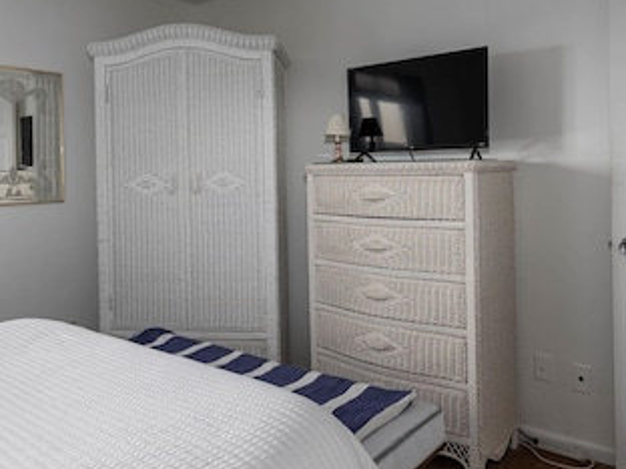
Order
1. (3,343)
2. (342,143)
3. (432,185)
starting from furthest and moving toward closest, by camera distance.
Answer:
1. (342,143)
2. (432,185)
3. (3,343)

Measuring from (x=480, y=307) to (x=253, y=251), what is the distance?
1205mm

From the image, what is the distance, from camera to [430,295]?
8.01 feet

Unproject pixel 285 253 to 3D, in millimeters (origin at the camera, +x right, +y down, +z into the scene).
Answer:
(-174, 104, 3481)

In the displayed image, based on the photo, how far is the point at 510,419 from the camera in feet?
8.96

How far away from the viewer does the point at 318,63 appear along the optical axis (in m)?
3.34

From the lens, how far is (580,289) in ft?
8.67

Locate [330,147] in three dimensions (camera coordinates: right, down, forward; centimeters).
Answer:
(9, -52, 333)

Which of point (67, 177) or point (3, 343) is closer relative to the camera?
point (3, 343)

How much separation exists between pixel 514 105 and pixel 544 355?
1.16m

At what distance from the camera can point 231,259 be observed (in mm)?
3086

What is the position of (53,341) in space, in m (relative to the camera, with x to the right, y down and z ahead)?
(-0.79, 0.32, 1.72)

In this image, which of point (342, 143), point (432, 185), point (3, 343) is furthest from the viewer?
point (342, 143)

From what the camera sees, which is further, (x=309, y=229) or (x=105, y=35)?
(x=105, y=35)

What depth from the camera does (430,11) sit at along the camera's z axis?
2.91m

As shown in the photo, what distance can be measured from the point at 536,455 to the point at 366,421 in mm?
1407

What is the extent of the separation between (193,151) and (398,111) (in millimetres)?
1108

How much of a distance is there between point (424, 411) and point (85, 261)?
2340mm

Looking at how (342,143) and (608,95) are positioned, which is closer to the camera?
(608,95)

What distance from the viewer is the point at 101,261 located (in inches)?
126

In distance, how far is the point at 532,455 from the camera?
2.75m

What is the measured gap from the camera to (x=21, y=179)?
3076 mm

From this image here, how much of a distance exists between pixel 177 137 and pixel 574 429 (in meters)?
2.36
